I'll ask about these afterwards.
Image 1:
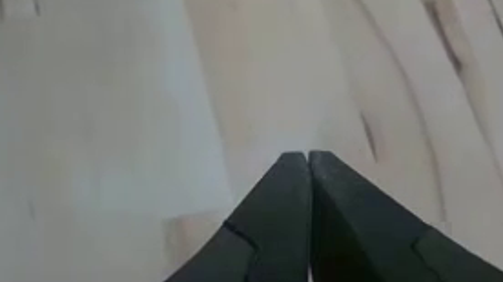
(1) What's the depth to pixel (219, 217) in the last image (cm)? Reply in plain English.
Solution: 16.9 centimeters or so.
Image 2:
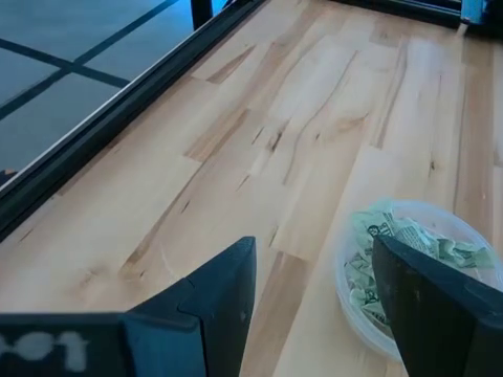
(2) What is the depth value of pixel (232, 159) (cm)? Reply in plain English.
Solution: Roughly 32.6 centimeters.
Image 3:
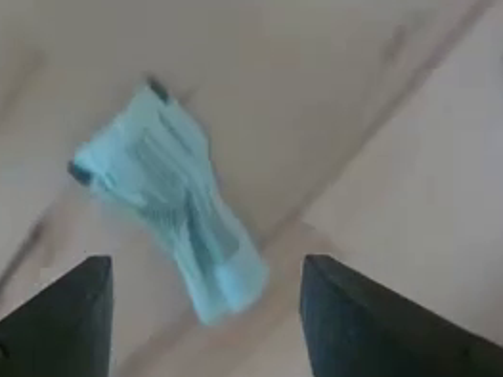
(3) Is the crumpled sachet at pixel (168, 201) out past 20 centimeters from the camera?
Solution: nope
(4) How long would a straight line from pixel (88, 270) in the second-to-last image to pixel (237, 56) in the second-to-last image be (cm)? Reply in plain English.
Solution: About 31.2 centimeters.
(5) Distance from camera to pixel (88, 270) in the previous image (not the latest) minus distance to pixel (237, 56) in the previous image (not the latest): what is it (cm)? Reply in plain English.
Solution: Roughly -18.6 centimeters.
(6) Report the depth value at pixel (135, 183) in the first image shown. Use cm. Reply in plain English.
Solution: Looks like 16.8 centimeters.
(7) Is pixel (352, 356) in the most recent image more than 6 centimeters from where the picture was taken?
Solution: yep
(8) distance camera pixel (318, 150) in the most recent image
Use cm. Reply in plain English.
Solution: About 16.4 centimeters from the camera.
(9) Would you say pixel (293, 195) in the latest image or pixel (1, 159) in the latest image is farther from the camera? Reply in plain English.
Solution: Probably pixel (293, 195) in the latest image.
